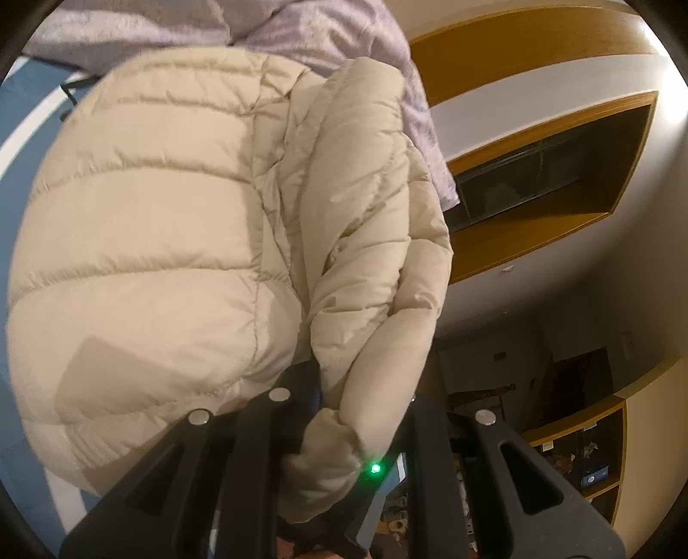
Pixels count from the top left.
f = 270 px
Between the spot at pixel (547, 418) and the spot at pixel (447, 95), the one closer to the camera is the spot at pixel (447, 95).
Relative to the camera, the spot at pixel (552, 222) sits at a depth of 124 cm.
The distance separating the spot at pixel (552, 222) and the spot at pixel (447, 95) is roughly 134 cm.
